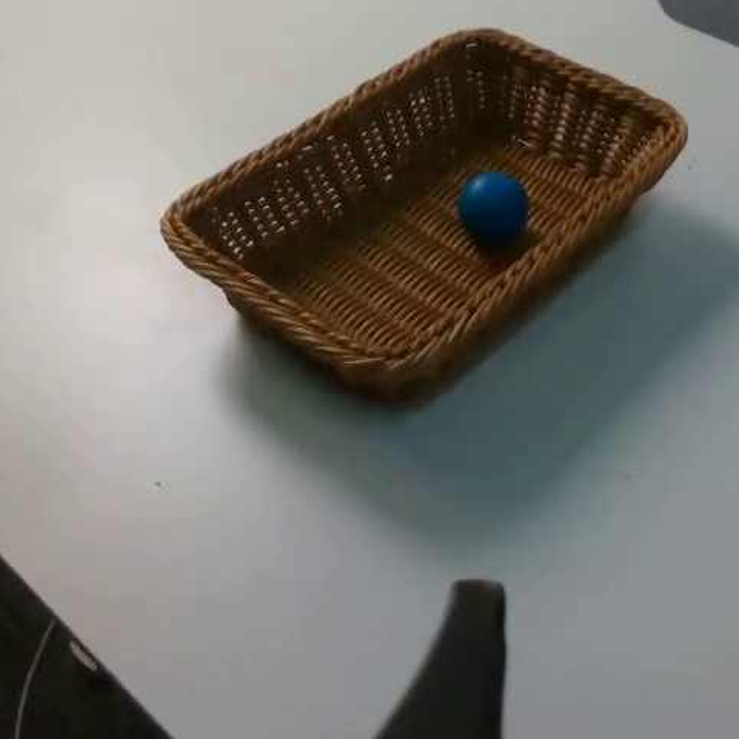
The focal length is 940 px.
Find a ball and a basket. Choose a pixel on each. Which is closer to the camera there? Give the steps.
Ball: at (493, 208), depth: about 57.3 cm
Basket: at (422, 202), depth: about 63.1 cm
Depths: 57.3 < 63.1
Answer: ball
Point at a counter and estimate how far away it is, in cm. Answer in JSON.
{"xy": [713, 464], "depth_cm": 50.3}
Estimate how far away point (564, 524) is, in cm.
47.6
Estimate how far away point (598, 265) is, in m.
0.608
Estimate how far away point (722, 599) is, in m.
0.449
